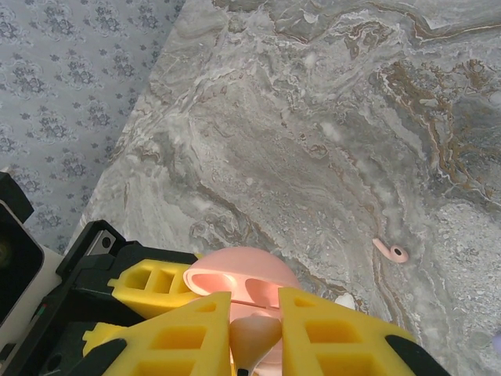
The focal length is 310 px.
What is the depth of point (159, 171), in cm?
49.8
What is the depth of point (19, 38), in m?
0.50
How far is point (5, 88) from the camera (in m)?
0.51
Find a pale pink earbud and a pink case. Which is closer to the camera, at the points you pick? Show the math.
Pale pink earbud: at (395, 254), depth ≈ 25.7 cm
Pink case: at (249, 272), depth ≈ 11.1 cm
Comparison: 11.1 < 25.7
Closer: pink case
